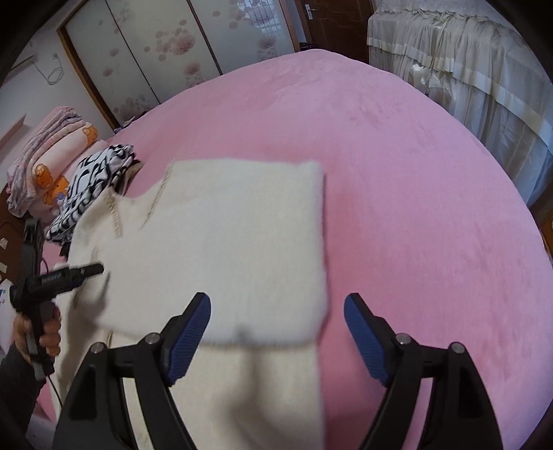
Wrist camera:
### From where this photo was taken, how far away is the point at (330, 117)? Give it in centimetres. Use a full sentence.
The point at (330, 117) has a depth from the camera of 31.2 cm.

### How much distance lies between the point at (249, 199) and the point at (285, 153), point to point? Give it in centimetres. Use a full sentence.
The distance from the point at (249, 199) to the point at (285, 153) is 9.9 cm.

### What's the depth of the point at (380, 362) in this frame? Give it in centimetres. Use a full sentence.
The camera sees the point at (380, 362) at a depth of 6.4 cm.

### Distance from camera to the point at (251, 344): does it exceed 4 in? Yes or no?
yes

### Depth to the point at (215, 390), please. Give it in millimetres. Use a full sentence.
Measured from the camera, the point at (215, 390) is 135 mm away.

